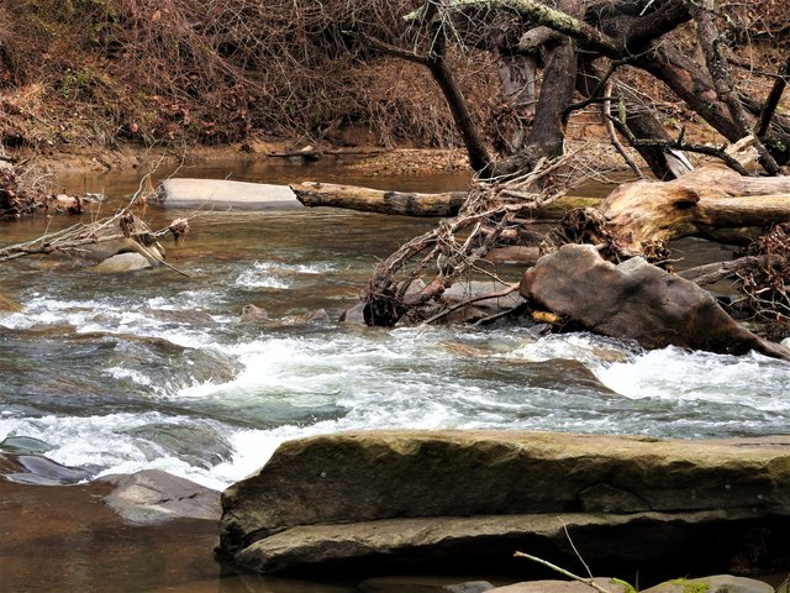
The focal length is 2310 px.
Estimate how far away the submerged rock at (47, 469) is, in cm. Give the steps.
Endpoints: (0, 466), (93, 474)
Actual size: about 40.3 cm
Size in pixels = sqrt((93 - 0)^2 + (474 - 466)^2) = 93 px
Depth = focal length * actual size / size in pixels = 2310 * 40.3 / 93 = 1001.0 cm
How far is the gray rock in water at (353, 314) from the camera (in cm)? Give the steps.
Endpoints: (338, 320), (364, 320)
Actual size: about 19.2 cm
Size in pixels = 364 - 338 = 26 px
Depth = focal length * actual size / size in pixels = 2310 * 19.2 / 26 = 1705.8 cm
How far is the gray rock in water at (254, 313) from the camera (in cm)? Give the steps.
Endpoints: (240, 314), (268, 314)
Actual size: about 21.3 cm
Size in pixels = 268 - 240 = 28 px
Depth = focal length * actual size / size in pixels = 2310 * 21.3 / 28 = 1757.2 cm
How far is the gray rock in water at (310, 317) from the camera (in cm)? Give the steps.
Endpoints: (294, 318), (331, 318)
Actual size: about 27.3 cm
Size in pixels = 331 - 294 = 37 px
Depth = focal length * actual size / size in pixels = 2310 * 27.3 / 37 = 1704.4 cm
